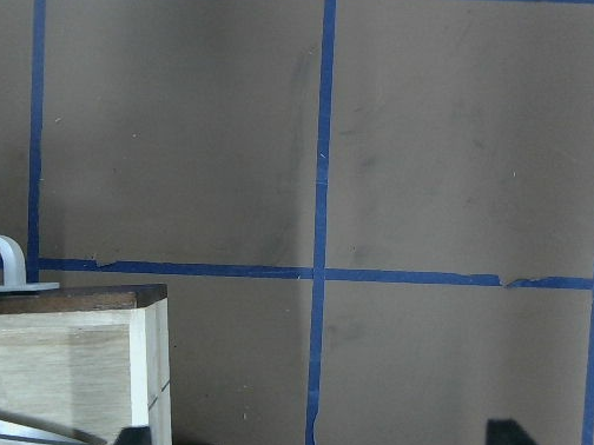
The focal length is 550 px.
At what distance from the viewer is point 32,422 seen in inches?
13.28

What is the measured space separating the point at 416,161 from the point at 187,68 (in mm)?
207

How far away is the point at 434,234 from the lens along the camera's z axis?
18.49 inches

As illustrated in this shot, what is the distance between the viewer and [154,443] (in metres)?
0.307

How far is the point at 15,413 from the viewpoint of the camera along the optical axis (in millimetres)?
337

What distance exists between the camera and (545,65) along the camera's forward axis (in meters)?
0.468

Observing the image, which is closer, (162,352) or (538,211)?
(162,352)

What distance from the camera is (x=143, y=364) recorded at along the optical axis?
0.968 ft

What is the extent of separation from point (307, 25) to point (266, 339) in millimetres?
267

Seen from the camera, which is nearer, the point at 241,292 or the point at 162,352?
the point at 162,352

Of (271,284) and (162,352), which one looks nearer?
(162,352)

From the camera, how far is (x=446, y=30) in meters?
0.465

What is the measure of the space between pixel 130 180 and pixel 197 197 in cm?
5.9

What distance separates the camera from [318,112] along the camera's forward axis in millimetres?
463

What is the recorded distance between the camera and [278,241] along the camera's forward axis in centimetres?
46.5

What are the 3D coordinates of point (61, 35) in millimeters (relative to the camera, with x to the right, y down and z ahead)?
(-197, -157, 454)

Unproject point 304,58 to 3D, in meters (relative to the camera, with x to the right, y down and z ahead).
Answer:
(0.006, -0.137, 0.461)

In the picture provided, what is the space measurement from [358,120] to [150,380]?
0.897 ft

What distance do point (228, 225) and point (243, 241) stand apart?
0.063 feet

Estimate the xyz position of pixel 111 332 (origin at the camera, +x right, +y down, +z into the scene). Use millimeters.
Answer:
(-118, 70, 342)

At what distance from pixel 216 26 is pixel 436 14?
18.3cm
